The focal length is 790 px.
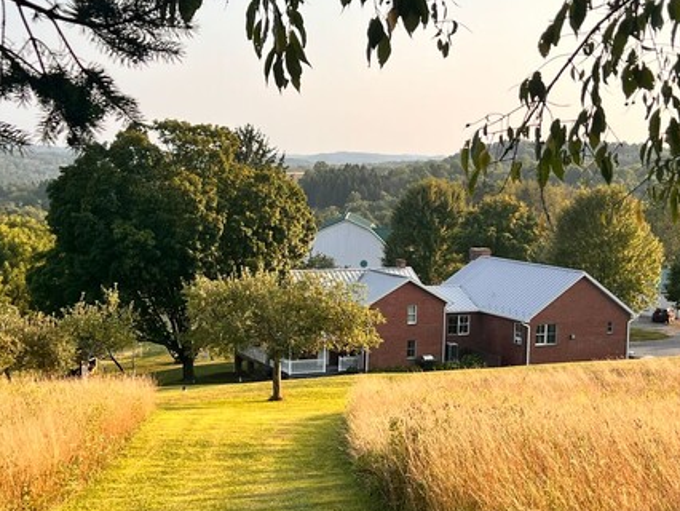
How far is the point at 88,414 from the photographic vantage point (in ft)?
44.6

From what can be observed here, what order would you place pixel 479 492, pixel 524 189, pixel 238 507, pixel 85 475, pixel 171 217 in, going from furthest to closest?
pixel 524 189, pixel 171 217, pixel 85 475, pixel 238 507, pixel 479 492

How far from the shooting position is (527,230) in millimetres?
61973

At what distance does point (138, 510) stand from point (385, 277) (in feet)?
108

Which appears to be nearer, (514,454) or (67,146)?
(67,146)

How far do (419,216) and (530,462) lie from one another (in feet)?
179

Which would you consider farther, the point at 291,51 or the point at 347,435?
the point at 347,435

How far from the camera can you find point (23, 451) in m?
9.58

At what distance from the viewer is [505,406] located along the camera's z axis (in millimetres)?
12140

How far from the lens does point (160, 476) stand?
1109 cm

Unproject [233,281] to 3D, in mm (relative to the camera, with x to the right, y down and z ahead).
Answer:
(-3628, 901, 26848)

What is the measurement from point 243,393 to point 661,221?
165 ft

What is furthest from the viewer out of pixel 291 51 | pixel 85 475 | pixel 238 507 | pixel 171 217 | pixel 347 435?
pixel 171 217

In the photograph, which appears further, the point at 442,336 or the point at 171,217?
the point at 442,336

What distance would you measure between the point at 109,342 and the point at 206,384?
918cm

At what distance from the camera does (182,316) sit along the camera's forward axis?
37.0m

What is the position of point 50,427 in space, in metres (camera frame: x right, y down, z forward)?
(-4.15, 2.46, 11.21)

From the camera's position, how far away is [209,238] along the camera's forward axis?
35192 mm

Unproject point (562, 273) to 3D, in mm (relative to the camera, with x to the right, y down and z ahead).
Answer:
(12014, 995, 42795)

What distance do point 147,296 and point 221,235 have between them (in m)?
4.41

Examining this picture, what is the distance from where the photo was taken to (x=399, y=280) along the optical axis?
4065 cm

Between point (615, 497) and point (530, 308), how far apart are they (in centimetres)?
3642

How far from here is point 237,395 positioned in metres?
27.2
